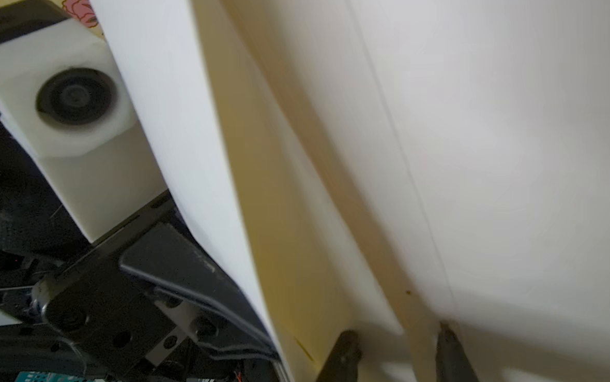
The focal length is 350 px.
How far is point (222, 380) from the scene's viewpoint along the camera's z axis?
493 mm

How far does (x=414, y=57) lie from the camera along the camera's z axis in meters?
0.044

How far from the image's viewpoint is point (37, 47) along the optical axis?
121 mm

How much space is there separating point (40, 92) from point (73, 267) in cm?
6.0

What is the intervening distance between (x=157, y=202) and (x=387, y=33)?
0.136 meters

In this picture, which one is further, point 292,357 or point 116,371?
point 116,371

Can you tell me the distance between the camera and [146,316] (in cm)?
16.7

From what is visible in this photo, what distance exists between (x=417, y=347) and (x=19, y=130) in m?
0.129

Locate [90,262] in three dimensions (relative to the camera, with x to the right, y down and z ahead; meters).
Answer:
(-0.073, 0.022, 0.149)

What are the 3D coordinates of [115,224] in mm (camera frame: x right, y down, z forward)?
(-70, 11, 159)

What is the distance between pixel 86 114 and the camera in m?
0.130

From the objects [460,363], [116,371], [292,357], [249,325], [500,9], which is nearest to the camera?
[500,9]

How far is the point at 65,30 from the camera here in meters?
0.125

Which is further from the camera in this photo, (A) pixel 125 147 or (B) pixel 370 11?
(A) pixel 125 147

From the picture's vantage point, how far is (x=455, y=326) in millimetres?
89

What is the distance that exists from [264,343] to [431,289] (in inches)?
2.70

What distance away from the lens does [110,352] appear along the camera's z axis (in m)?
0.166
